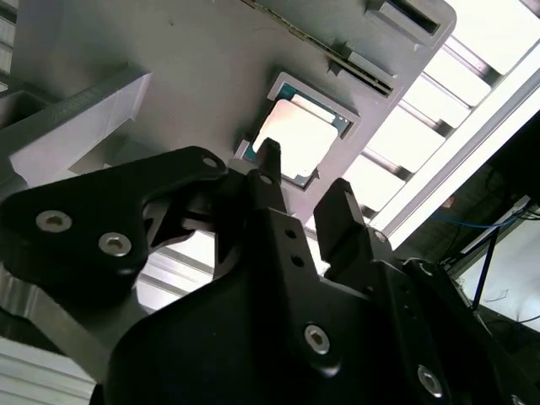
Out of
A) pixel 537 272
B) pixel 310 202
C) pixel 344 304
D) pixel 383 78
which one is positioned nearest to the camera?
pixel 344 304

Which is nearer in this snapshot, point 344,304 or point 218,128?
point 344,304

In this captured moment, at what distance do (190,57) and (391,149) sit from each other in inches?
5.72

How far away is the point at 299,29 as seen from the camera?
0.185m

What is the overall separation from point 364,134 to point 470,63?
7.5cm

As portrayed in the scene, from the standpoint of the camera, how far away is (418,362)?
70mm

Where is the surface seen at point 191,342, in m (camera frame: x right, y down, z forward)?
(-0.014, 0.026, 0.061)

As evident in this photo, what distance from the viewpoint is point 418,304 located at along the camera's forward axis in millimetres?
90

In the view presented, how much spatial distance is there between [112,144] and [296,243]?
0.185 meters

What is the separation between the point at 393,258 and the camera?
0.384 ft

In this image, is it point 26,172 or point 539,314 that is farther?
point 539,314

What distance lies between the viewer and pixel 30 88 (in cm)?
20.5

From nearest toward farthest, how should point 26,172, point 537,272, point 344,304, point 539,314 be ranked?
1. point 344,304
2. point 26,172
3. point 537,272
4. point 539,314

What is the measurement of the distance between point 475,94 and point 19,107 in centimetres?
28.3

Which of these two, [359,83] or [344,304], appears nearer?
[344,304]

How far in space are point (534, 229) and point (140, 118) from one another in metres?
1.340

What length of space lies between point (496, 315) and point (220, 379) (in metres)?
1.736

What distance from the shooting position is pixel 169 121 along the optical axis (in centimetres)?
21.7

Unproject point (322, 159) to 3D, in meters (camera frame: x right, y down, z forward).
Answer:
(0.037, -0.028, 0.229)

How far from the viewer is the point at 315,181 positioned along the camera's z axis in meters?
0.225

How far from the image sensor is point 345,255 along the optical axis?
0.126m

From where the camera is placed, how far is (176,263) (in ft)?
0.954

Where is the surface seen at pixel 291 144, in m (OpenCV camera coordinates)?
(0.014, -0.035, 0.208)
